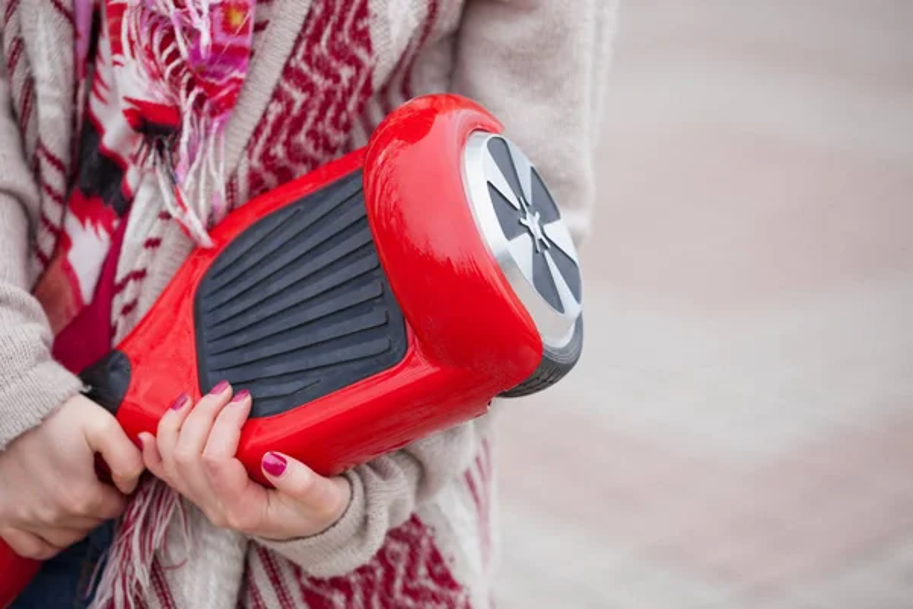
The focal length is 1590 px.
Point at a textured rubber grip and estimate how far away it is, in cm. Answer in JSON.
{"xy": [299, 305], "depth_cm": 99.9}
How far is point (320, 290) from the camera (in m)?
0.99
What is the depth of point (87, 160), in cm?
109.5
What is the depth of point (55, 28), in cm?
105.8
